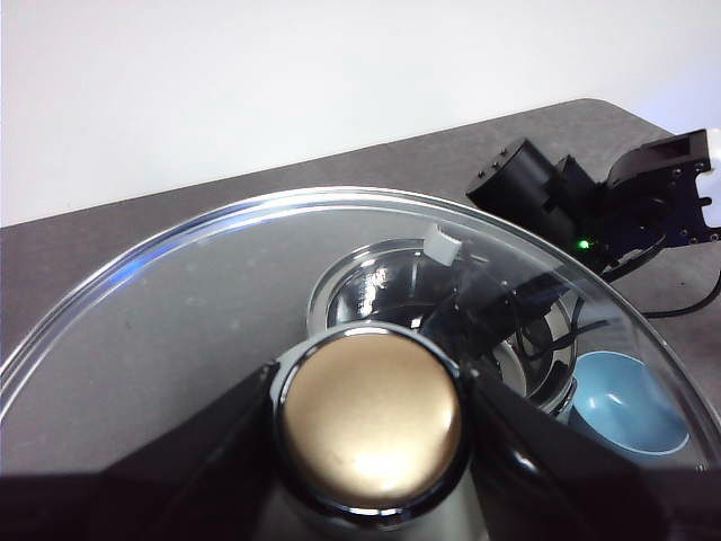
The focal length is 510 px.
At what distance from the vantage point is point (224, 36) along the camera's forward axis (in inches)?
29.61

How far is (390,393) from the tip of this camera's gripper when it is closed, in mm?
29

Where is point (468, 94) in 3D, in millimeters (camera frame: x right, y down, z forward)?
(196, -350, 1013)

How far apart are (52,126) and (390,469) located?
81.3 centimetres

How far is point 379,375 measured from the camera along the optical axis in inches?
4.20

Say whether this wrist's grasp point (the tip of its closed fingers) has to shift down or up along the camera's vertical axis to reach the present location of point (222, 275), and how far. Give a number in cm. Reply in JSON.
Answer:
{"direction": "up", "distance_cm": 2.5}

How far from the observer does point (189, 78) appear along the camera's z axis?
76.8 cm

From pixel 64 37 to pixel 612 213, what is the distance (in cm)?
69.5

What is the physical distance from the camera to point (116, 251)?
737 mm

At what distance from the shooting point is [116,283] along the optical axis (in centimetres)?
17.8

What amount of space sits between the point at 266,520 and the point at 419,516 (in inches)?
1.70

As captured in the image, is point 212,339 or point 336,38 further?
point 336,38

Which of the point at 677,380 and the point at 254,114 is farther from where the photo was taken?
the point at 254,114

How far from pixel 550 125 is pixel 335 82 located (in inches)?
18.22

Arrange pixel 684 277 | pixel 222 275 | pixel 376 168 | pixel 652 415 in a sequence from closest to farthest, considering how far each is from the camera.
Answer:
1. pixel 222 275
2. pixel 652 415
3. pixel 684 277
4. pixel 376 168

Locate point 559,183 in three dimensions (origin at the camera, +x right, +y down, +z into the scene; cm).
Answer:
(14.5, -6.7, 39.1)

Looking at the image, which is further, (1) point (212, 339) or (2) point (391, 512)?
(1) point (212, 339)

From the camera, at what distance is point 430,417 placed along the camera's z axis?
0.102 metres

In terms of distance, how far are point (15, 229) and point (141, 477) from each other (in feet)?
2.854

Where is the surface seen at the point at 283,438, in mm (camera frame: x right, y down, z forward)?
(-17, 33, 100)

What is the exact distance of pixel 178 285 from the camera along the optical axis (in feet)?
0.612

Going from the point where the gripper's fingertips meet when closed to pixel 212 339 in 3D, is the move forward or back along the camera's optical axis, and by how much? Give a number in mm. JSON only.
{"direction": "forward", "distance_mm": 53}

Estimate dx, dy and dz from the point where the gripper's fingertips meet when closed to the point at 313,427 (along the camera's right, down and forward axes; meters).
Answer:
(-0.011, 0.004, -0.033)

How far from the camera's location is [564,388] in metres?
0.372

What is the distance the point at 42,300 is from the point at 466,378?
702 millimetres

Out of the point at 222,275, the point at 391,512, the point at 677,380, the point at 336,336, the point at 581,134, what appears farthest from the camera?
the point at 581,134

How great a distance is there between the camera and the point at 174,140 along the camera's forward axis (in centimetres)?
81.6
